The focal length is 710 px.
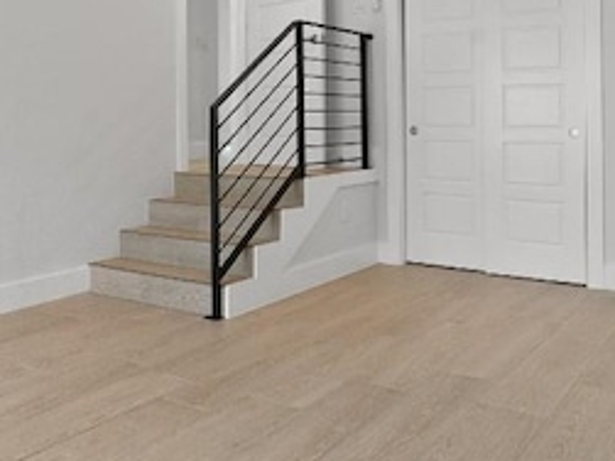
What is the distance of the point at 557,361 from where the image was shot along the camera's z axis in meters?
3.25

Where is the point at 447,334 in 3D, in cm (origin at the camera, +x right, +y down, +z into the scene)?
(66, 47, 359)

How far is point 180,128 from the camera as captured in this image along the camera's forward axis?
4.83m

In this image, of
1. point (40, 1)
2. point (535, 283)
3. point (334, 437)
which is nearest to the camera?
point (334, 437)

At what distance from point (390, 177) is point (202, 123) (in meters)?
2.93

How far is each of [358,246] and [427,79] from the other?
4.10 ft

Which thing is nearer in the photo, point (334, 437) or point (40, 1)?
point (334, 437)

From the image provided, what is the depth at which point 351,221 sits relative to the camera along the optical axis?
493cm

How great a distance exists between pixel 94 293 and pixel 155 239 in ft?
1.59

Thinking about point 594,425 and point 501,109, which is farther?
point 501,109

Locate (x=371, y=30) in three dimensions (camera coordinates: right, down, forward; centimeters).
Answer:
(46, -147, 505)

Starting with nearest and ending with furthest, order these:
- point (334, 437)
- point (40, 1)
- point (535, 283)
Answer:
point (334, 437), point (40, 1), point (535, 283)

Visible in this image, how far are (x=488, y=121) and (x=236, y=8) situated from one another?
210cm

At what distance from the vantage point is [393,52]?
4.95 meters

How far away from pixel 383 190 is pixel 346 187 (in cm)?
41

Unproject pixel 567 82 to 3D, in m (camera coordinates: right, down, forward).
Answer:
(1.60, -0.94, 4.43)

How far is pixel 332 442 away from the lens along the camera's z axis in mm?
2438

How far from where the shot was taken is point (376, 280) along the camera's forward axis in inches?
184

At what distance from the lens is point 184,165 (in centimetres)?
498

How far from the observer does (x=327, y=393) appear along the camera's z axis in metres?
2.84

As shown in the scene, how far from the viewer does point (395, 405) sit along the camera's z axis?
2740mm

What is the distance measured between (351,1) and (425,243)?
71.9 inches

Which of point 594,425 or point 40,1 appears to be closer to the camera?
point 594,425
